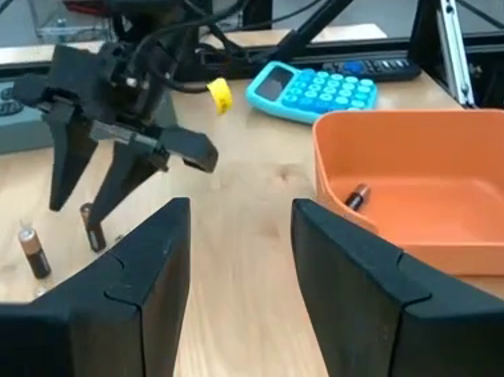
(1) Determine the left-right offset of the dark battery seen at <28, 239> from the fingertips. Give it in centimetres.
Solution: 15.4 to the left
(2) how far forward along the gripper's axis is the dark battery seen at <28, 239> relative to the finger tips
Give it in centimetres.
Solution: 19.7
